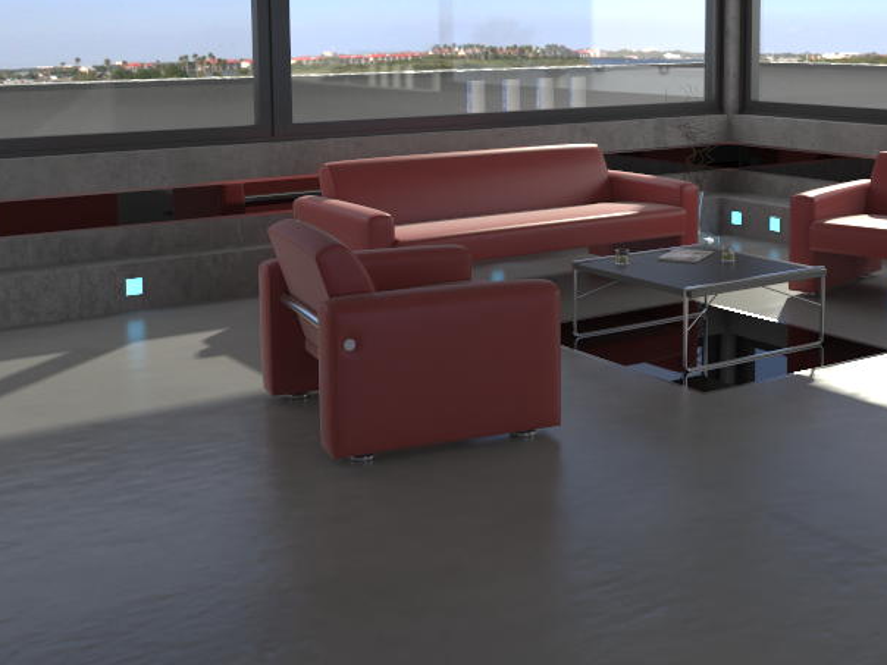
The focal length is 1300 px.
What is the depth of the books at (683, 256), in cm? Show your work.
Edge pixels: (663, 253), (709, 256)
Real size ≈ 26.7 cm
Size in pixels = √((709 − 663)² + (256 − 253)²) = 46 px
Depth = focal length × real size / size in pixels = 1300 × 26.7 / 46 = 754.6 cm
